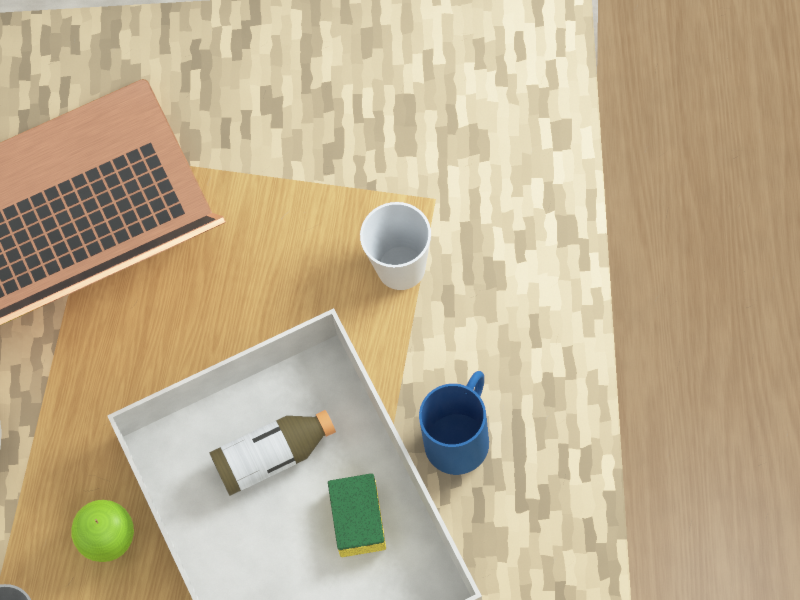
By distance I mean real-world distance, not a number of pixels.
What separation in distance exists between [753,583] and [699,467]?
200mm

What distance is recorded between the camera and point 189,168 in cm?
315.6

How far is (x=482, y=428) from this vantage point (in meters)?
2.901

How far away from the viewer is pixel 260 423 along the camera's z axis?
3031 millimetres

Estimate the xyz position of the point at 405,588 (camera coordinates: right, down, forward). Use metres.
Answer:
(0.007, 0.341, 2.941)

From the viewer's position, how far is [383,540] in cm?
292.6

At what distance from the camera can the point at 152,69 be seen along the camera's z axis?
127.03 inches

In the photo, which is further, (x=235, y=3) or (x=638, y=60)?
(x=638, y=60)

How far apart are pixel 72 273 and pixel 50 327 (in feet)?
0.240

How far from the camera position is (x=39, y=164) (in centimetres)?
317.2

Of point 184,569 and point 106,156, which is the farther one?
point 106,156

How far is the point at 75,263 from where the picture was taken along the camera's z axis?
3117 millimetres

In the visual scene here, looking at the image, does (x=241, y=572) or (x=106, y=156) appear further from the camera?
(x=106, y=156)

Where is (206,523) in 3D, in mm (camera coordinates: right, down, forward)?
(-232, 268, 2988)

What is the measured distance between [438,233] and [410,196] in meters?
0.062

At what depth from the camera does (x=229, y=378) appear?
3.030 meters

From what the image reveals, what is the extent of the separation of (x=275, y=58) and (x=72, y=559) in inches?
27.77
